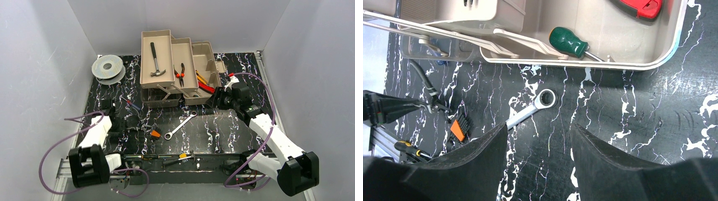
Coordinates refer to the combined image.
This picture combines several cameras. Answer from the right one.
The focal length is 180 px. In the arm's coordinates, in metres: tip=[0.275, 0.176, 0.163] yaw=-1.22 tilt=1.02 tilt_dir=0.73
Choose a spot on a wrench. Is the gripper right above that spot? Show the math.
Wrench: at (530, 111)
Where the gripper would land: (588, 118)
Gap right in the picture ≈ -0.101 m
Gap up in the picture ≈ 0.010 m
Picture right, in the arm's axes = (cos(yaw), sin(yaw)) = (cos(-1.22), sin(-1.22)) = (0.344, -0.939)
Picture up, in the arm's axes = (-sin(yaw), cos(yaw)) = (0.939, 0.344)
Move = gap right × picture right + gap up × picture up = -0.101 × (0.344, -0.939) + 0.010 × (0.939, 0.344) = (-0.025, 0.098) m
Target = tip + move = (0.275, 0.176) + (-0.025, 0.098) = (0.250, 0.274) m
Length of the move = √((-0.025)² + 0.098²) = 0.101 m
Lined up (within 0.02 m)? 0.101 ≥ 0.02, so no
